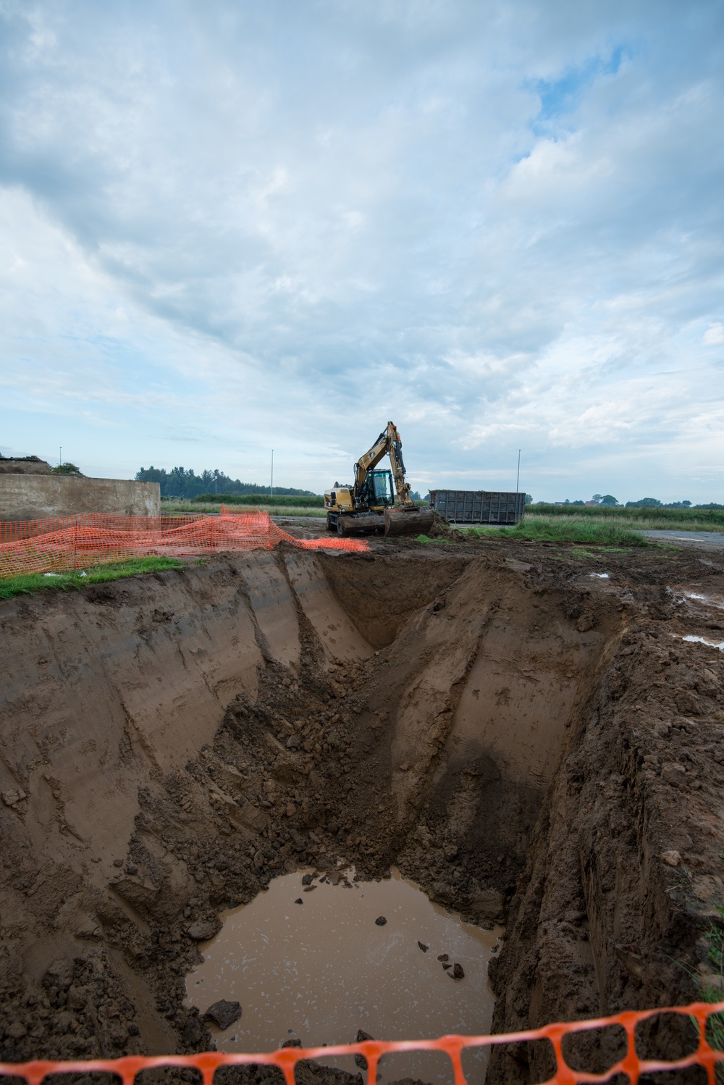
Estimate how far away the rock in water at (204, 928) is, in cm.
548.4
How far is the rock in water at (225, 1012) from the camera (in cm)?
471.5
